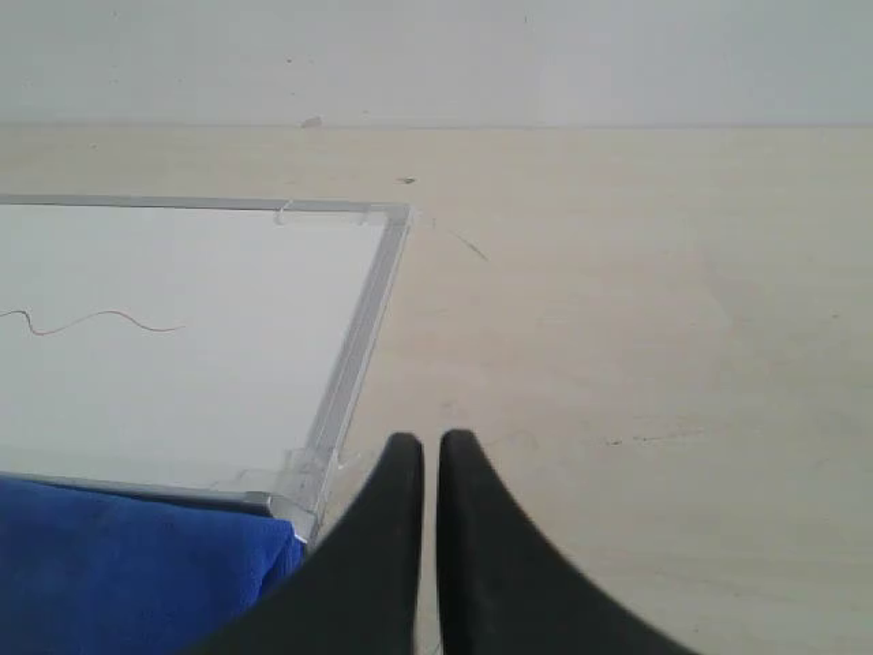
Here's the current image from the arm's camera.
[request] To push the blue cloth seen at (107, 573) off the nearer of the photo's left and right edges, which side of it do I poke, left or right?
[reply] Right.
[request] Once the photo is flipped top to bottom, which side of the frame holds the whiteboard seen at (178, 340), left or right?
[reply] Left.
